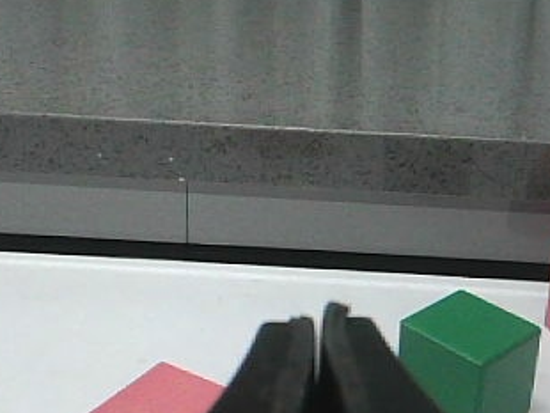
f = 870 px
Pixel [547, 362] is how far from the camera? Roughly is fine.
about 47 cm

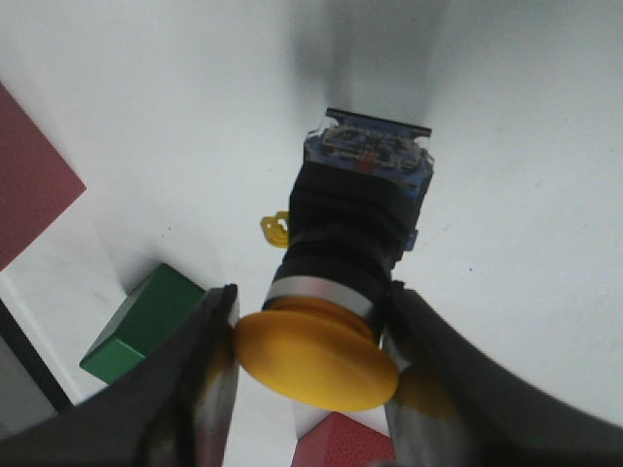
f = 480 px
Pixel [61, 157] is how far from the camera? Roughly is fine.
about 22 cm

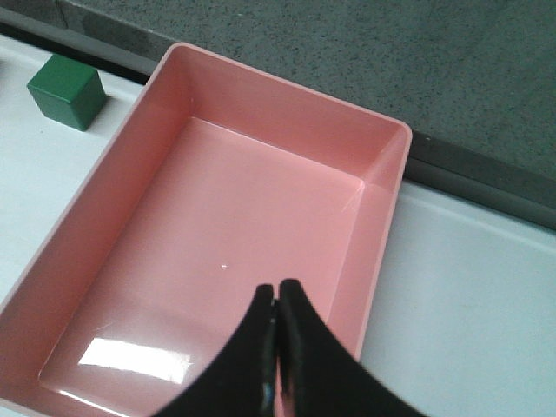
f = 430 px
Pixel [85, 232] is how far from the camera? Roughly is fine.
about 35 cm

